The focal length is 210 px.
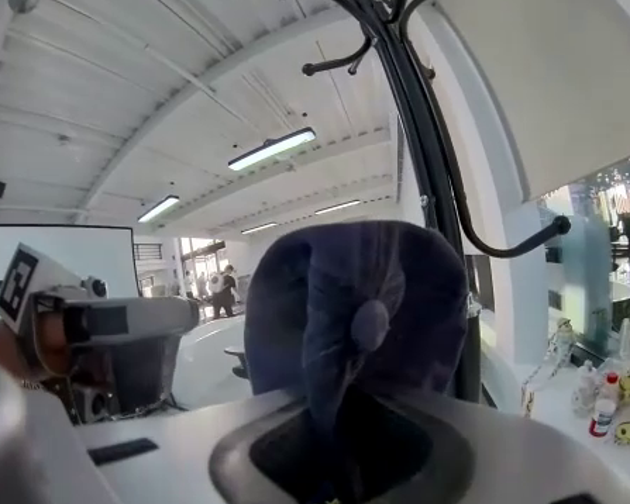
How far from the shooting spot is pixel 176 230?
4.477m

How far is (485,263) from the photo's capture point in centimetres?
147.7

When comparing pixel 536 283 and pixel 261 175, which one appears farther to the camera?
pixel 261 175

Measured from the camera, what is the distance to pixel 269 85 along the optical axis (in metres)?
1.866

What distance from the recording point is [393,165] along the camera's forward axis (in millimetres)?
3596

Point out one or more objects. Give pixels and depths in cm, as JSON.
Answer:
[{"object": "rack", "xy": [416, 130], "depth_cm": 22.4}]

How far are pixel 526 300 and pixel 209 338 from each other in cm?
277.1

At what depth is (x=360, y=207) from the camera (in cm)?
466.2

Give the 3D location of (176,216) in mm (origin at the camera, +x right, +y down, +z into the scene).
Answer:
(-2911, -795, 4198)

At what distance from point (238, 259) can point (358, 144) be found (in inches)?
129.82

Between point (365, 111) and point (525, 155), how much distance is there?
2.290 meters

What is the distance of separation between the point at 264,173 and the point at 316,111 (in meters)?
1.467

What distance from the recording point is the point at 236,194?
4.003 m

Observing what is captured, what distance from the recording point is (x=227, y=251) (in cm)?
463.8

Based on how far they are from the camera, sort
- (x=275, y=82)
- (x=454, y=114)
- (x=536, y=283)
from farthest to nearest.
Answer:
(x=275, y=82) > (x=454, y=114) > (x=536, y=283)

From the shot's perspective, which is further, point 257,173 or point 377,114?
point 257,173

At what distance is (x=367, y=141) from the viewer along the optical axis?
9.602ft

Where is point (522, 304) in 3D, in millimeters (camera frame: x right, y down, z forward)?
(933, 220, 682)
